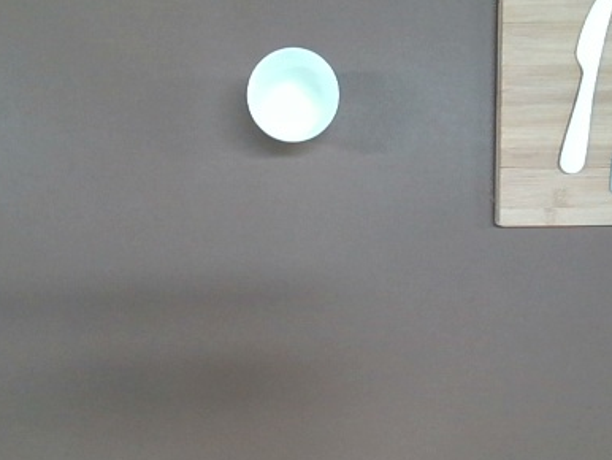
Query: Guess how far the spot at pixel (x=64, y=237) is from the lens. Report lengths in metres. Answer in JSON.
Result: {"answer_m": 0.613}
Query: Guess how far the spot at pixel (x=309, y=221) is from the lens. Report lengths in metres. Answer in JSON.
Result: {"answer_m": 0.602}
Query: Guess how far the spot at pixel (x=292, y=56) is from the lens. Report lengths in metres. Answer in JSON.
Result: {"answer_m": 0.524}
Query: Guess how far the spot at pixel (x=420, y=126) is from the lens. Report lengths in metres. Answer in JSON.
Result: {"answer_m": 0.592}
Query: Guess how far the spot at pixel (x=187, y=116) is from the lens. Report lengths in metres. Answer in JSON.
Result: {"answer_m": 0.601}
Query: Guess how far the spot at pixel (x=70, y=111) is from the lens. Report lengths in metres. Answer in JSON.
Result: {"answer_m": 0.605}
